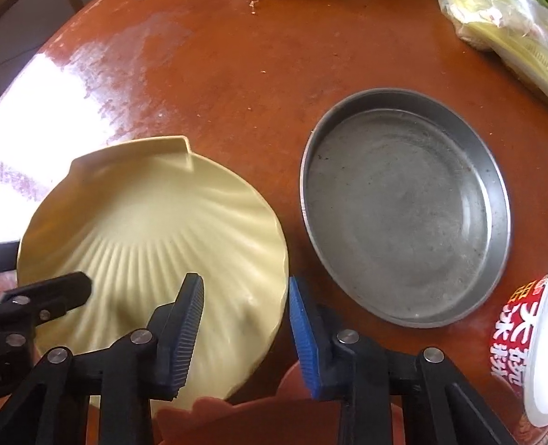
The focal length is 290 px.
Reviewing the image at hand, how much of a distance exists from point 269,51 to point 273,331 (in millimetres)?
183

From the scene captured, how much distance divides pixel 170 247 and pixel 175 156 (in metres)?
0.05

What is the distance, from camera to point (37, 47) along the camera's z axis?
1.782 ft

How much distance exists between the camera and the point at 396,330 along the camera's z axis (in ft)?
0.47

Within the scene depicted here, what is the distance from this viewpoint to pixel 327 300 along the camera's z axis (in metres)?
0.14

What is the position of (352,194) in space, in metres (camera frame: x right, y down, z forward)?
(0.044, -0.015, 0.157)

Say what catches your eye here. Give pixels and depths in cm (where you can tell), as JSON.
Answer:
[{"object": "orange-red dish", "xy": [277, 434]}, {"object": "shallow round grey metal pan", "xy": [407, 209], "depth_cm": 15.6}]

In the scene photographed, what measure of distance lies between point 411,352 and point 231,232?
121 millimetres

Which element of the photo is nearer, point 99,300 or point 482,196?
point 99,300

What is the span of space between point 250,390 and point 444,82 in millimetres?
253

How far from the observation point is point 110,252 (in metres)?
0.14

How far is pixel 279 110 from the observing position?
0.561 ft

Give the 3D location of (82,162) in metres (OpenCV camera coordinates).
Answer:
(-0.106, -0.032, 0.132)

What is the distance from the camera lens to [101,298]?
0.14 metres

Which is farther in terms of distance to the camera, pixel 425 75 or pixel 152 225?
pixel 425 75

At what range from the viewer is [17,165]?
0.16 m

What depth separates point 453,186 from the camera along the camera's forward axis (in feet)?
0.52

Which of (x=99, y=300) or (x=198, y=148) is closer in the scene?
(x=99, y=300)
